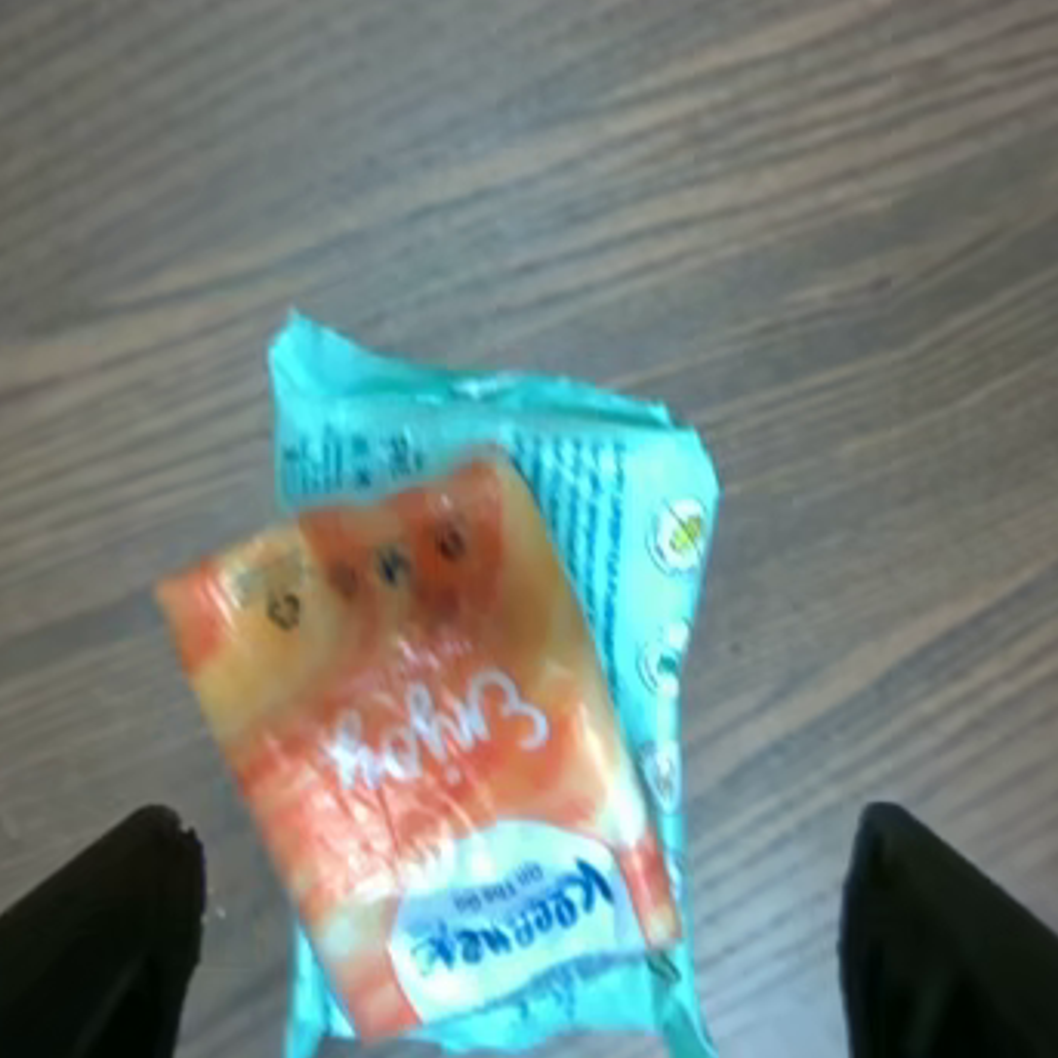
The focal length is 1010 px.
<question>With fingers that open to 0.87 inches, is the orange packet at (384,643) too wide for the gripper to close around it?</question>
<answer>Yes</answer>
<question>Which direction in the image, down or up, should the orange packet at (384,643) be moved toward the teal packet at (384,417)?</question>
<answer>Up</answer>
